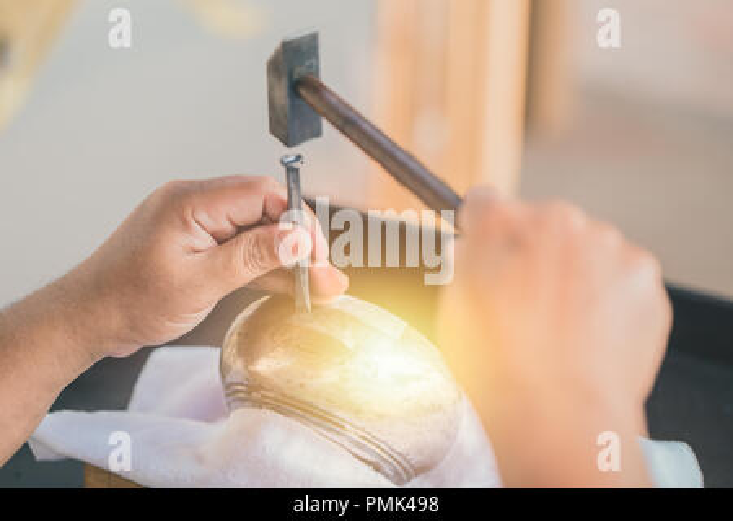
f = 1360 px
Report the depth value at the hammer.
75.5 centimetres.

I want to know how far the spot at 52,323 is from the camera.
89.2 centimetres.

Is the camera closer to the golden metal bowl than to the spot at 471,209? Reply YES or NO.
NO.

What's the camera-distance offset of the spot at 170,376 beyond the spot at 163,196?
16.8 centimetres.

What's the 3D distance the golden metal bowl seen at 346,380 to the hammer seen at 323,101?
15.6 centimetres.

